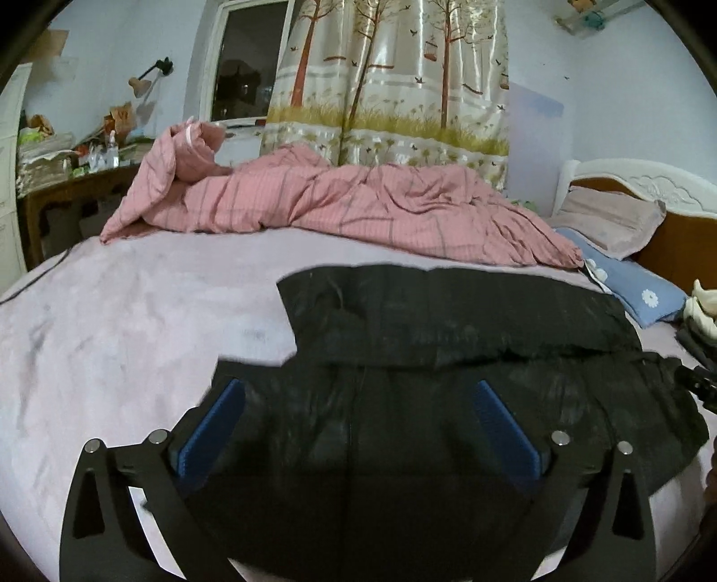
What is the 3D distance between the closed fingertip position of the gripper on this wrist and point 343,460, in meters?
0.06

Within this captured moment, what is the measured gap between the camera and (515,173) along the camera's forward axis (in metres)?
1.20

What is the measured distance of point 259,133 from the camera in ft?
3.80

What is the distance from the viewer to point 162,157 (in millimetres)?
468

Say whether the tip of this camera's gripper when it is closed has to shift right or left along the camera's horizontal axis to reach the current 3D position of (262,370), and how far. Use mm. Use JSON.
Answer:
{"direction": "left", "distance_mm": 69}

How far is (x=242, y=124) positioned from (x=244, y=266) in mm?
1224

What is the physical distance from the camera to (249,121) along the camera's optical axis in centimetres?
118.2

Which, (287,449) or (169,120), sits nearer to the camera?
(287,449)

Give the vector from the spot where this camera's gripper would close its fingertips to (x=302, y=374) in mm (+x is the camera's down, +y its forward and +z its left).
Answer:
(20, 60, 39)

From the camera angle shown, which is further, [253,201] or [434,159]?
[434,159]

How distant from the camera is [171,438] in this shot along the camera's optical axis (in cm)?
6.2

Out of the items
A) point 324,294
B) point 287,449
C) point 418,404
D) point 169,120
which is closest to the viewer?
point 287,449

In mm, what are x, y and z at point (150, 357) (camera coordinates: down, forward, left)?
(62, 223, 214)

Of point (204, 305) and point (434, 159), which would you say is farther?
point (434, 159)

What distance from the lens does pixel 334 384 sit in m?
0.19

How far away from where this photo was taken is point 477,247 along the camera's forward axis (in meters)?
0.57

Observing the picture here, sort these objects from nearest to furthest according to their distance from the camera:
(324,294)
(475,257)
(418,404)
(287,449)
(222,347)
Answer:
(287,449)
(418,404)
(222,347)
(324,294)
(475,257)

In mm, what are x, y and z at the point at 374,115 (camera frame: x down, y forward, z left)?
(-825, 1038, -80)

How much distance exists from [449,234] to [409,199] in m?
0.23

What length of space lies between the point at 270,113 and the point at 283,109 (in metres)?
0.07

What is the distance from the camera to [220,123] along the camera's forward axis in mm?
1196

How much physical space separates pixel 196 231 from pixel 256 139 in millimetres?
854

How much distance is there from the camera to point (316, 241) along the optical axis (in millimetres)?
604

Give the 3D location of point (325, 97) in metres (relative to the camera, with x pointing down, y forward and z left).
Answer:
(-0.873, 0.955, 0.135)

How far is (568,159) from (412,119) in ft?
3.33

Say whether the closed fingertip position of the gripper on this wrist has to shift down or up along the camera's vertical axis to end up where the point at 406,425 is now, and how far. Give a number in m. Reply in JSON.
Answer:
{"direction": "down", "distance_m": 0.048}

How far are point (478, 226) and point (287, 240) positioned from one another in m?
0.46
